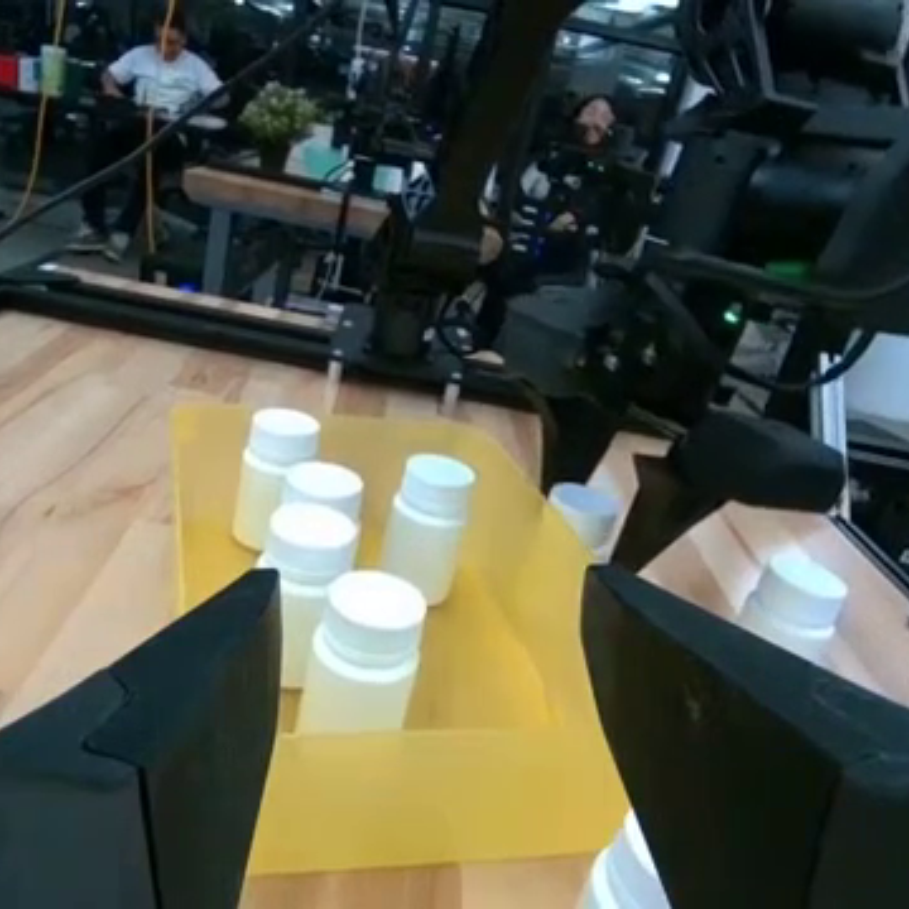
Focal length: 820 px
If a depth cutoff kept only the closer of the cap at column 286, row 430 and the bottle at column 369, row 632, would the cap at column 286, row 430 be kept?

no

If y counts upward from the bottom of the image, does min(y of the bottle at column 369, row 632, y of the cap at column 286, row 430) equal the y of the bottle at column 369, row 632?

yes

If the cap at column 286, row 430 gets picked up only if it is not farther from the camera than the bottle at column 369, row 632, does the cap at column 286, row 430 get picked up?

no

